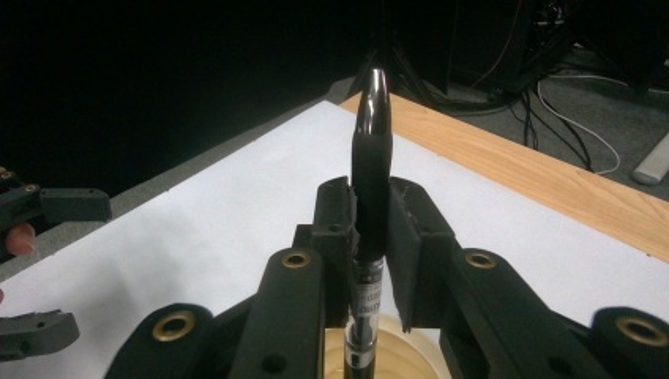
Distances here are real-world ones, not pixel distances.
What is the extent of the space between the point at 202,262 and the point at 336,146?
203 mm

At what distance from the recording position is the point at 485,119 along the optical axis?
4.792ft

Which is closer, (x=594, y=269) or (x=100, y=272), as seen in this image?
(x=594, y=269)

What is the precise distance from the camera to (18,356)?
0.17 metres

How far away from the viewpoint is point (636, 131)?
4.214 ft

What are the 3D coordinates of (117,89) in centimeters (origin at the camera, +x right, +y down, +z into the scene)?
(-70.8, -32.8, 111.4)

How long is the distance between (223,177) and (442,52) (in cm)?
122.8

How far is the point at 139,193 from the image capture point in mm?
1280

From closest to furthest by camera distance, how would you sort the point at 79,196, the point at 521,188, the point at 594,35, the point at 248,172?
the point at 79,196, the point at 521,188, the point at 248,172, the point at 594,35

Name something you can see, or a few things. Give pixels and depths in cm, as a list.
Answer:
- black pen (371, 150): 9.7 cm

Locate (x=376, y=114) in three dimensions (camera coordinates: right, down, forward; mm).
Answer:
(12, -21, 98)

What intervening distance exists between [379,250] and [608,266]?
0.884 feet

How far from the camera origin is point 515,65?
4.389 feet

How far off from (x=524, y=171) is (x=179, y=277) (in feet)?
1.23

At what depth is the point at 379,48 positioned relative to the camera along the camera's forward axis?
139.4 cm

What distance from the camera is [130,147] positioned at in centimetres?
122.4

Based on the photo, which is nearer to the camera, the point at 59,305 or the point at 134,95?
the point at 59,305

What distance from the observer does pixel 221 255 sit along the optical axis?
327mm
